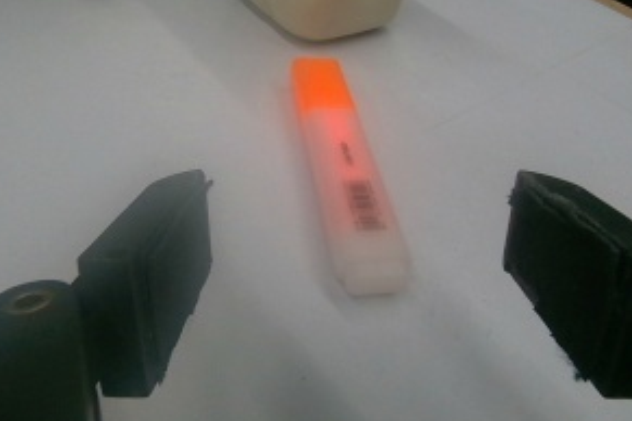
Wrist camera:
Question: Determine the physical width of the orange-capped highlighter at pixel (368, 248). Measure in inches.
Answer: 0.9

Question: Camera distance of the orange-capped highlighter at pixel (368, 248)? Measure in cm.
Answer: 15.0

